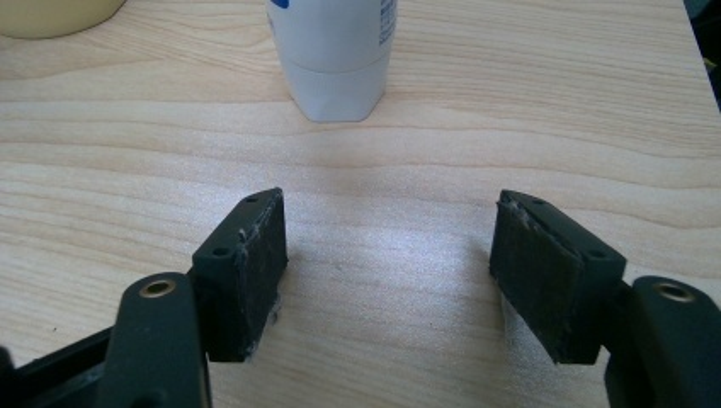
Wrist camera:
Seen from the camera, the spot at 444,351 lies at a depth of 0.097 metres.
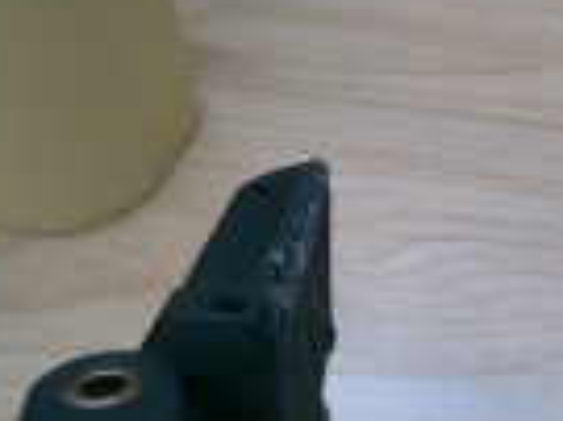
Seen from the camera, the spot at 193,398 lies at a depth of 0.076 metres.
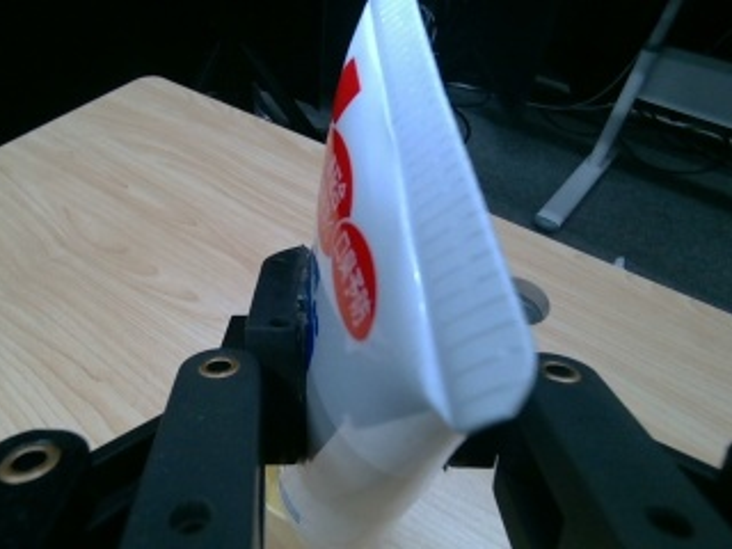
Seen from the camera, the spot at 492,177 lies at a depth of 1.590 metres.
